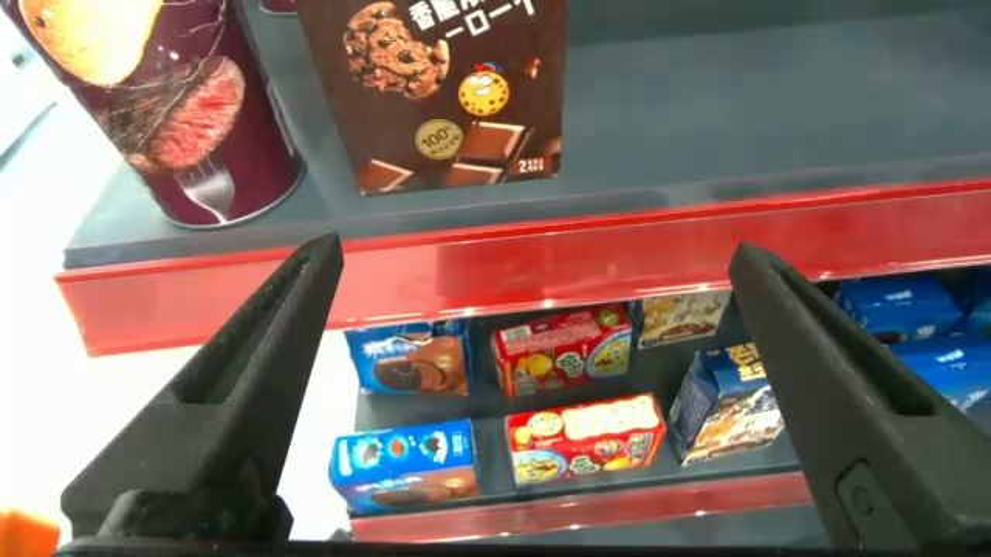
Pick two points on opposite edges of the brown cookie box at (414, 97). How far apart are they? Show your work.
Physical span ≈ 8.6 cm
Endpoints: (327, 97), (562, 97)
Apparent span = 562 - 327 = 235 px
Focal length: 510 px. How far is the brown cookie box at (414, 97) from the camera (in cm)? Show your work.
Depth = focal length * physical span / apparent span = 510 * 8.6 / 235 = 18.7 cm
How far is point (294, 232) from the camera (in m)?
0.209
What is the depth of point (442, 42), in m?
0.168
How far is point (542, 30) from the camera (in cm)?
16.8
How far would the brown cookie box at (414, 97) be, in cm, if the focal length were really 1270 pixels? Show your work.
Depth = focal length * physical span / apparent span = 1270 * 8.6 / 235 = 46.5 cm
